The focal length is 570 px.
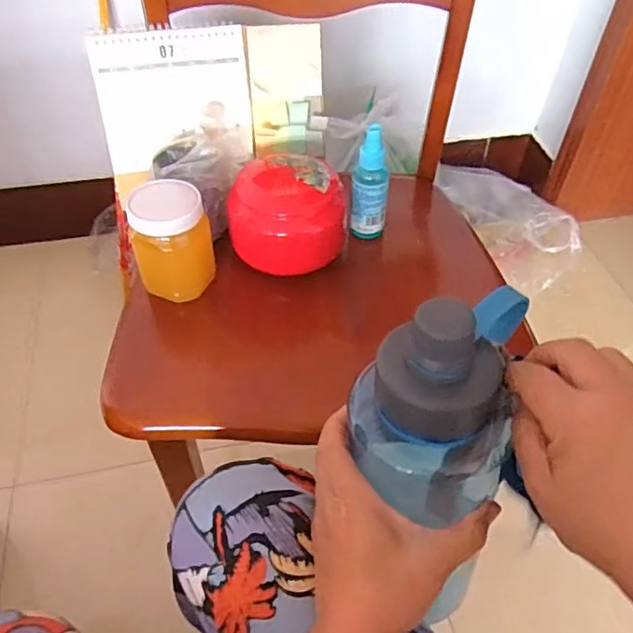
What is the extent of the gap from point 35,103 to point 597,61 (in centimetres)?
114.3

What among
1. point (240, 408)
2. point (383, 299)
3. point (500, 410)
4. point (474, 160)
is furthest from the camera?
point (474, 160)

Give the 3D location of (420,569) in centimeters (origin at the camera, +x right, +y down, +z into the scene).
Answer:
(6.1, 15.0, 33.6)

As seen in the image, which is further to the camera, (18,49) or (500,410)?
(18,49)

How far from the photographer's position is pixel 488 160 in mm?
1396

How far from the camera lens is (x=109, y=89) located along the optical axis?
62.0 cm

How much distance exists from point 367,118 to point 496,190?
1.123 feet

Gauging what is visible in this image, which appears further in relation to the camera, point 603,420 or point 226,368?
point 226,368

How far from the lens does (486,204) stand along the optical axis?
1.211m

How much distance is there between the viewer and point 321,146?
68.8 cm

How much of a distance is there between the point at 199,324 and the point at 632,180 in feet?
3.558

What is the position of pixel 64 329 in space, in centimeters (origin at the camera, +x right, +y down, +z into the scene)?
(-48.7, 2.4, 110.1)

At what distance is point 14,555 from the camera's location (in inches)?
33.28

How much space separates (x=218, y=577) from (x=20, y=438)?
2.362 feet

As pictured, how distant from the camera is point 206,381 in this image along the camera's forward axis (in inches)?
21.02

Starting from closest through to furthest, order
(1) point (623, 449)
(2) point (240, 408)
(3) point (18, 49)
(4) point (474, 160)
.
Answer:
(1) point (623, 449)
(2) point (240, 408)
(3) point (18, 49)
(4) point (474, 160)

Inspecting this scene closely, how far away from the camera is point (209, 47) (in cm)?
62.3

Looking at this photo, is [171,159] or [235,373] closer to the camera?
[235,373]

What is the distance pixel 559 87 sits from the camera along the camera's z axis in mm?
1203

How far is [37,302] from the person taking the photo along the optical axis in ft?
3.700

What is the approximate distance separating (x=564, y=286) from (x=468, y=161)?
1.317ft

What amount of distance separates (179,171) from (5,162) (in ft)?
2.869

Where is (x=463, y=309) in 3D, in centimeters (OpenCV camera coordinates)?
(8.0, -0.4, 31.0)
